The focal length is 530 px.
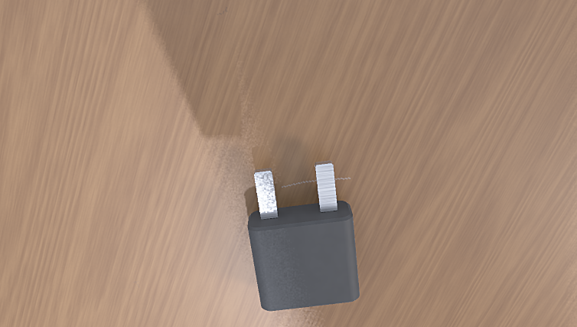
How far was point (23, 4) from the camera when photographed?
0.175m

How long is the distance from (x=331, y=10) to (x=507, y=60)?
0.064 metres

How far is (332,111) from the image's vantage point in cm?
19.1

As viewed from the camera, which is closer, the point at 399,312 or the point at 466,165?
the point at 466,165

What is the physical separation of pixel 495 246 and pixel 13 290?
0.197 meters

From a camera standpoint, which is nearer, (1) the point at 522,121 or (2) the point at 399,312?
(1) the point at 522,121

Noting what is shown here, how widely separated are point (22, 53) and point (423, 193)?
0.502 ft

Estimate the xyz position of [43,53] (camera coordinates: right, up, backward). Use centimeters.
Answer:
(-8.4, 3.8, -18.1)

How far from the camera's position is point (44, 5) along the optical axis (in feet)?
0.576

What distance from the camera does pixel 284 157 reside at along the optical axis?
0.646 feet

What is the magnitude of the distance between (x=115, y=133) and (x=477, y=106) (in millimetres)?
131

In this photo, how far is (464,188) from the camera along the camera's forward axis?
20.3 cm

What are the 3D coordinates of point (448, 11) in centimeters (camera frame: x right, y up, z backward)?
(5.4, 5.1, -17.9)

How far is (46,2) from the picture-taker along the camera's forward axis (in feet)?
0.575

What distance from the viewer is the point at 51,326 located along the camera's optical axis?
222mm

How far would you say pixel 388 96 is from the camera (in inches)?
7.46
